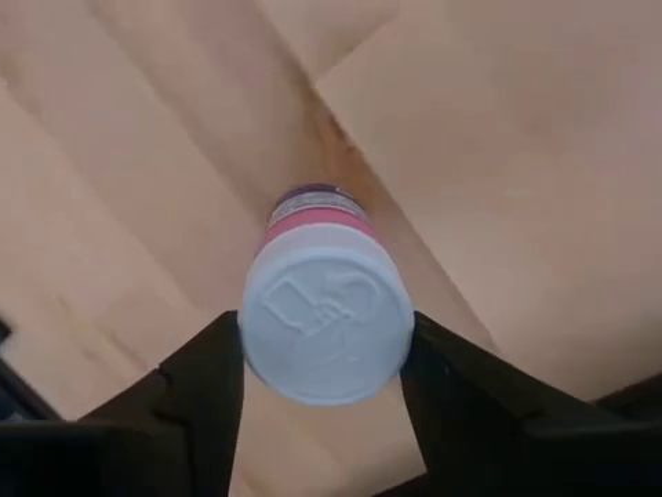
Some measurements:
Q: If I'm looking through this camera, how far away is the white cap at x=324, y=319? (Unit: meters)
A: Depth: 0.089 meters.
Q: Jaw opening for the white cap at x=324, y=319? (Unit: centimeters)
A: 3.5 centimeters or so.
